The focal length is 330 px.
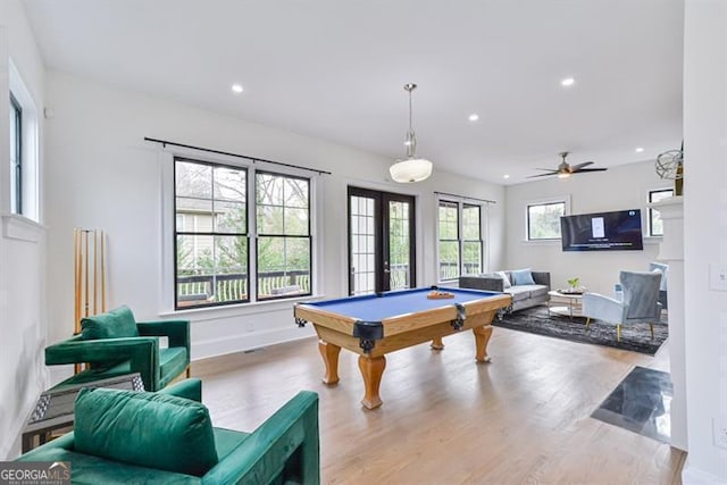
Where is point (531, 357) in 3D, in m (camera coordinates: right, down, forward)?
(1.90, 1.30, 3.72)

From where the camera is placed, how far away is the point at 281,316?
4402 millimetres

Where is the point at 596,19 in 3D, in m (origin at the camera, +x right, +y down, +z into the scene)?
(1.67, -1.59, 2.35)

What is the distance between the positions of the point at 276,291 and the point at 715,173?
13.8ft

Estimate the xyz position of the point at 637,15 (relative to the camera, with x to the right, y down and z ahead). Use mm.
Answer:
(1918, -1588, 2295)

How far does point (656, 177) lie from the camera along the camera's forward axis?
20.1 ft

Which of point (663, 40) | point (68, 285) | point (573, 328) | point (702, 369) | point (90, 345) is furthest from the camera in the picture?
point (573, 328)

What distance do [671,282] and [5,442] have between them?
13.4ft

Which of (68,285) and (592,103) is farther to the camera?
(592,103)

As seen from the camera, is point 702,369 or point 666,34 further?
point 666,34

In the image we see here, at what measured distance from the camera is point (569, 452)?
200 cm

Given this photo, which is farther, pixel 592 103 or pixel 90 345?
pixel 592 103

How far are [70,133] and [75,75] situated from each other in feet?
1.78

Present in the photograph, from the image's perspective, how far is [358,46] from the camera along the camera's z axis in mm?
2629

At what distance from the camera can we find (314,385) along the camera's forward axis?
9.86 ft

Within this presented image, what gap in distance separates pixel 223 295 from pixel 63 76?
261 cm

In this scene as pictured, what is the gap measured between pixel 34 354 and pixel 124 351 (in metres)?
1.01

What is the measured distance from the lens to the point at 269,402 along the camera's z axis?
267 centimetres

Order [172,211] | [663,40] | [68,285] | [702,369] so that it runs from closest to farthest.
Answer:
[702,369] → [663,40] → [68,285] → [172,211]

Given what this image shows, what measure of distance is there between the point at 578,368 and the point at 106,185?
5.09 metres

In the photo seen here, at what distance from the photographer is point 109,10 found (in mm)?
2258

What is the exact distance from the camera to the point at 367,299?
11.5ft

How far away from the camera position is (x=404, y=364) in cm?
354
